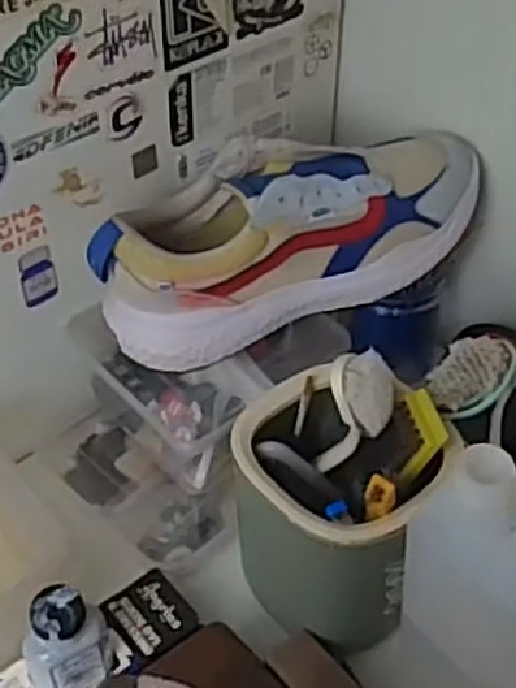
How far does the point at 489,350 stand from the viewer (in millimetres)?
525

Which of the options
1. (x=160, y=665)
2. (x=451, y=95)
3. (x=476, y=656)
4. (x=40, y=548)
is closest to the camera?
(x=476, y=656)

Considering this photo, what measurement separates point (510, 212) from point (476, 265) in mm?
59

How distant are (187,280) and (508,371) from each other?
0.696ft

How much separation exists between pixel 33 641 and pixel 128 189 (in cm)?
31.3

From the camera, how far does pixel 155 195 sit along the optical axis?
67.3cm

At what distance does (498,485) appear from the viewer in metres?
0.45

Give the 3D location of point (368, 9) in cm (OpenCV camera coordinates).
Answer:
(8.7, -26.4, 69.8)

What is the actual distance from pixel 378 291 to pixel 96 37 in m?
0.26

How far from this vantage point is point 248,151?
63.3cm

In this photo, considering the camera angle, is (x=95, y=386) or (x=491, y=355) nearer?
(x=491, y=355)

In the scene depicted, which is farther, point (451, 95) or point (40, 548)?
point (451, 95)

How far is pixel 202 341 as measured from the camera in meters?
0.61

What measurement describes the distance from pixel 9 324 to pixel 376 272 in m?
0.26

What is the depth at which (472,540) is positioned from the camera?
1.519ft

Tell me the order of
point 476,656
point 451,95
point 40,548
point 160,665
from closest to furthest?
1. point 476,656
2. point 160,665
3. point 40,548
4. point 451,95

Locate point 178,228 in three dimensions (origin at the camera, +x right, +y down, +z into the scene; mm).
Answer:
(-57, -83, 644)

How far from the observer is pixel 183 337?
24.01 inches

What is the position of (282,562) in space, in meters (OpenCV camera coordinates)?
(0.016, 0.139, 0.583)

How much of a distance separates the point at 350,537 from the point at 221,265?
0.20m

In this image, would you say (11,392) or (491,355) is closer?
(491,355)

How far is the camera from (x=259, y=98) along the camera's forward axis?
701 millimetres

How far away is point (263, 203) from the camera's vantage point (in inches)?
23.07
